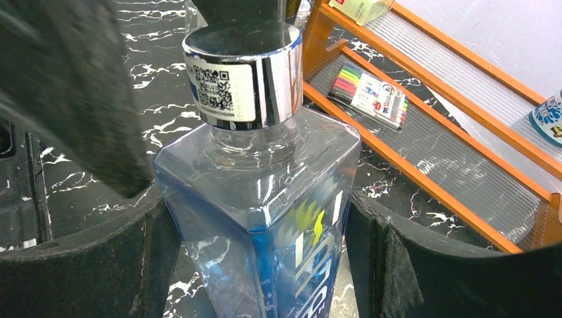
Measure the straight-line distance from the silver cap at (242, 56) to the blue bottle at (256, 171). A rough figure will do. ~4cm
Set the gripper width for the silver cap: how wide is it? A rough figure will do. It measures about 3cm.
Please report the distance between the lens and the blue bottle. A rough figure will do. It's about 9cm away.
